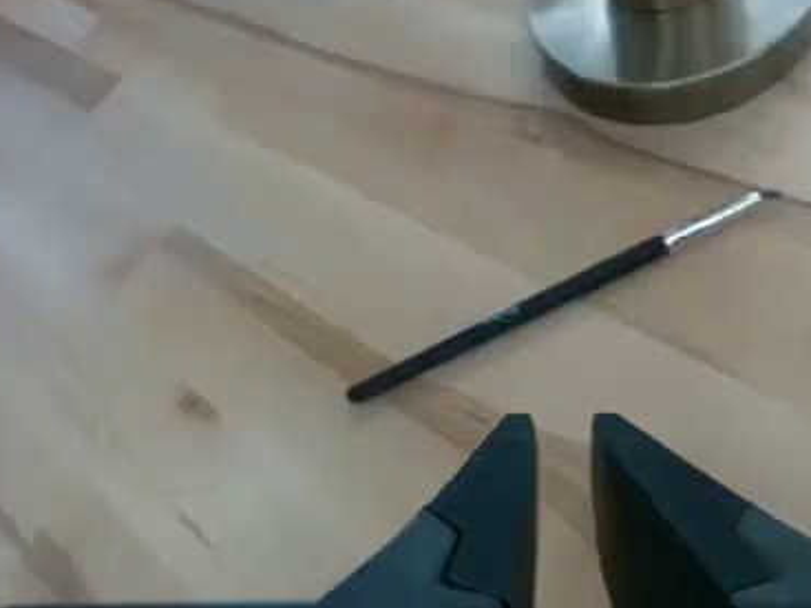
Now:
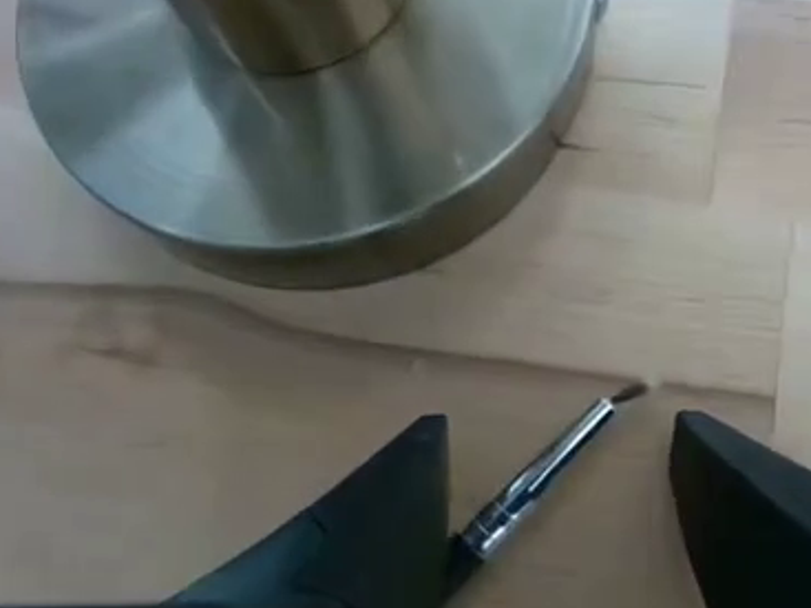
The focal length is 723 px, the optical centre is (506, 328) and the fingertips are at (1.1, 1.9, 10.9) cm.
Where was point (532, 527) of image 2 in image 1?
[700, 242]
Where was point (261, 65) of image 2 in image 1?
[636, 5]
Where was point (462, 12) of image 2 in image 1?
out of view
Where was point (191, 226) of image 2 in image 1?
[580, 69]
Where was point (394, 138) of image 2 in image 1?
[688, 48]
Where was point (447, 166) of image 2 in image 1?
[709, 64]
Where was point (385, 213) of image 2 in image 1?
[673, 80]
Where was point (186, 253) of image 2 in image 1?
[570, 91]
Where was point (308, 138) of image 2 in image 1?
[648, 41]
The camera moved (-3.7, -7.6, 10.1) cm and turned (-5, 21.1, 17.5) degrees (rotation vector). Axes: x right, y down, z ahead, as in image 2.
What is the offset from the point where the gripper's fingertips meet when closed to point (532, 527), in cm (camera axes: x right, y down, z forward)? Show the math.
Same point in image 1: (700, 242)
Lens distortion: small
Without the rotation = (700, 242) rotated by (5, -21.1, -17.5) degrees = (390, 166)
Disparity in y = 166 − 527 = -361 px
Pixels from centre = 166 − 328 = -162 px
Depth = (focal length × move down − pixels from centre × move ahead) ÷ disparity = (723 × (-7.6) − (-162) × 10.1) ÷ (-361) = (-5494.8 − (-1636.2)) ÷ (-361) = -3858.6 ÷ (-361) = 10.7 cm
Right of the camera = (x − centre x) × depth ÷ focal length = (532 − 506) × 10.7 ÷ 723 = 0.4 cm
Down from the camera = (y − centre y) × depth ÷ focal length = (527 − 328) × 10.7 ÷ 723 = 2.9 cm
From the fingertips = (right, down, depth) − fingertips = (0.4, 2.9, 10.7) − (1.1, 1.9, 10.9) = (-0.7, 1.0, -0.2) cm
If I closed now, would that point be between the fingertips? yes
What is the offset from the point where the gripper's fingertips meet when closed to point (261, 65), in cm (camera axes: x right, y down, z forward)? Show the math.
Same point in image 1: (636, 5)
Lens distortion: small
Without the rotation = (636, 5) rotated by (5, -21.1, -17.5) degrees = (248, -68)
Disparity in y = -68 − 65 = -133 px
Pixels from centre = -68 − 328 = -396 px
Depth = (focal length × move down − pixels from centre × move ahead) ÷ disparity = (723 × (-7.6) − (-396) × 10.1) ÷ (-133) = (-5494.8 − (-3999.6)) ÷ (-133) = -1495.2 ÷ (-133) = 11.2 cm
Right of the camera = (x − centre x) × depth ÷ focal length = (261 − 506) × 11.2 ÷ 723 = -3.8 cm
Down from the camera = (y − centre y) × depth ÷ focal length = (65 − 328) × 11.2 ÷ 723 = -4.1 cm
From the fingertips = (right, down, depth) − fingertips = (-3.8, -4.1, 11.2) − (1.1, 1.9, 10.9) = (-4.9, -6.0, 0.3) cm
If I closed now, would that point be between the fingertips? no
